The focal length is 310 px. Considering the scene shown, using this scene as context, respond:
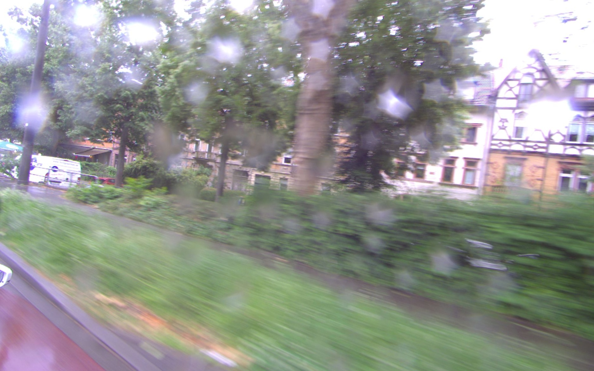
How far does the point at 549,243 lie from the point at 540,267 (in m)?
0.54

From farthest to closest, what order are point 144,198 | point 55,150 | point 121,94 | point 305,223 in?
point 55,150 → point 121,94 → point 144,198 → point 305,223

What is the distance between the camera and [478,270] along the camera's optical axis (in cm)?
494

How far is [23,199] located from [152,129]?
17.9 m

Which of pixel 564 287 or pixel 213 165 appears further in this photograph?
pixel 213 165

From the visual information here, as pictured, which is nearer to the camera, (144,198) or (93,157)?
(144,198)

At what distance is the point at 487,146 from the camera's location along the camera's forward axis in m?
26.0

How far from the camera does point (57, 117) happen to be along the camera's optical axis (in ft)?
95.5

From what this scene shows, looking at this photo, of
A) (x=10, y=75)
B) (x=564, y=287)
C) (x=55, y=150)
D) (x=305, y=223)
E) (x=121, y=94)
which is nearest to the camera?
(x=564, y=287)

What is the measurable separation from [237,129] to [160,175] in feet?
52.8

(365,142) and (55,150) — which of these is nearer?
(365,142)

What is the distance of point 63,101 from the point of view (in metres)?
26.1

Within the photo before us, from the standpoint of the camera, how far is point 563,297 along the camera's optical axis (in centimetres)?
431

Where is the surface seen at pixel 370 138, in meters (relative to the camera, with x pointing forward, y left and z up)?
(16.66, -3.92, 2.92)

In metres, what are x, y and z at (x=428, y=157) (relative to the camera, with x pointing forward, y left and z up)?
(17.83, -7.58, 2.03)

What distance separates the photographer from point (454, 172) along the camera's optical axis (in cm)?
2693

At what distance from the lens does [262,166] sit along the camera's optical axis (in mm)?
26672

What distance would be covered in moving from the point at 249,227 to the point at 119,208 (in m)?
5.20

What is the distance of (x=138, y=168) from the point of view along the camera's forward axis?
110 feet

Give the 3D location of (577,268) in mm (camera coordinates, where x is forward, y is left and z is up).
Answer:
(4360, -3990, -1030)

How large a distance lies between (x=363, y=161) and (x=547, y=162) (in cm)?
1815

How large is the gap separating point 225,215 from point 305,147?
271 centimetres

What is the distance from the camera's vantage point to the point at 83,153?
5059 centimetres
